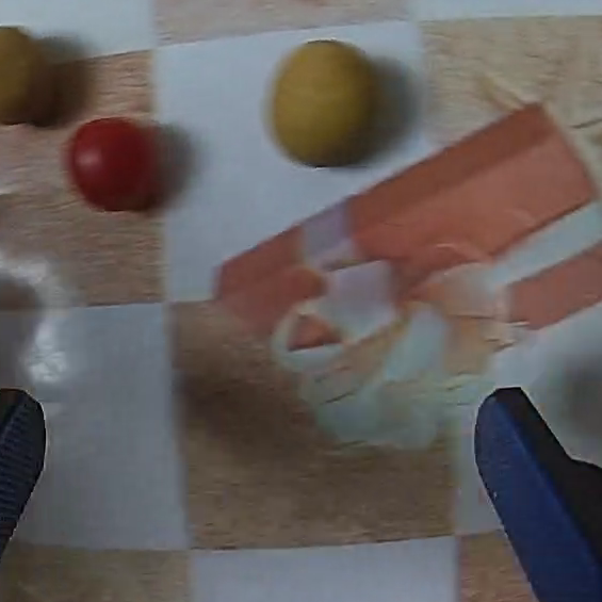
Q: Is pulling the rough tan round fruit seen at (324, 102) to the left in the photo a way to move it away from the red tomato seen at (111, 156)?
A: no
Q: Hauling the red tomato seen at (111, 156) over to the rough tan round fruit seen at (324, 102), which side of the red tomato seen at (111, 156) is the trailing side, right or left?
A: left
